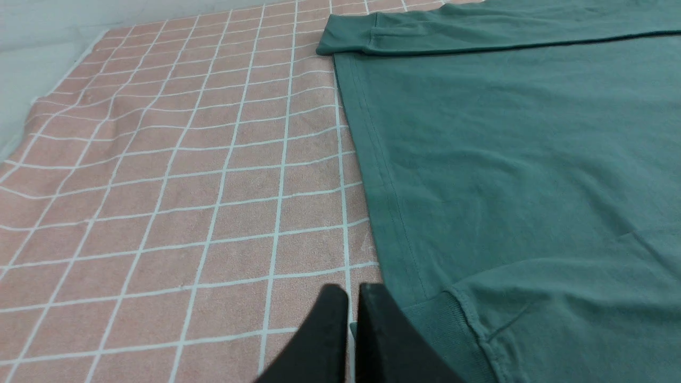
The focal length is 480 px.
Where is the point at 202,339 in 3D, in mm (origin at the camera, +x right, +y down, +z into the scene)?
(-78, 79, 270)

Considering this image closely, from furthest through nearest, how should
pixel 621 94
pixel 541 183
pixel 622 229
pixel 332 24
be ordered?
pixel 332 24, pixel 621 94, pixel 541 183, pixel 622 229

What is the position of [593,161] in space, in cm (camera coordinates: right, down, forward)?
(17.7, -2.5, 34.1)

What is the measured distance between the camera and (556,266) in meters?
0.276

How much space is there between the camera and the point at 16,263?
336 mm

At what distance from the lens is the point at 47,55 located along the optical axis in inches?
25.72

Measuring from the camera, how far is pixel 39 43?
2.280ft

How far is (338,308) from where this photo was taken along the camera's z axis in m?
0.100

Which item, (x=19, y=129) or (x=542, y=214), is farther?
(x=19, y=129)

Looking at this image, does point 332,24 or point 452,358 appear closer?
point 452,358

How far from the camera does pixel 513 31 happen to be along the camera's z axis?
51.4 cm

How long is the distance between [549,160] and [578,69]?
0.141 metres

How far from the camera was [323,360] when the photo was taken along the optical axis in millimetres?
80

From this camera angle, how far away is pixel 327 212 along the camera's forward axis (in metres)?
0.337

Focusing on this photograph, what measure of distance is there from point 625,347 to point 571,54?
317 mm

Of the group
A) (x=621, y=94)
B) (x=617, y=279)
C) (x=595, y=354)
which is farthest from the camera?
(x=621, y=94)

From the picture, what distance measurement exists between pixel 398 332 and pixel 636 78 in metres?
0.421

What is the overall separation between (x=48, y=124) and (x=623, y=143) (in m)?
0.516

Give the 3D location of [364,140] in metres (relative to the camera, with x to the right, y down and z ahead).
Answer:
(0.018, -0.048, 0.400)

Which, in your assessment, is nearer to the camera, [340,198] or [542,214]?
[542,214]

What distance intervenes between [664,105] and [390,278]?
0.272 m

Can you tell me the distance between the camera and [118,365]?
0.863 ft

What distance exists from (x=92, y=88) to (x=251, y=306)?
403 mm
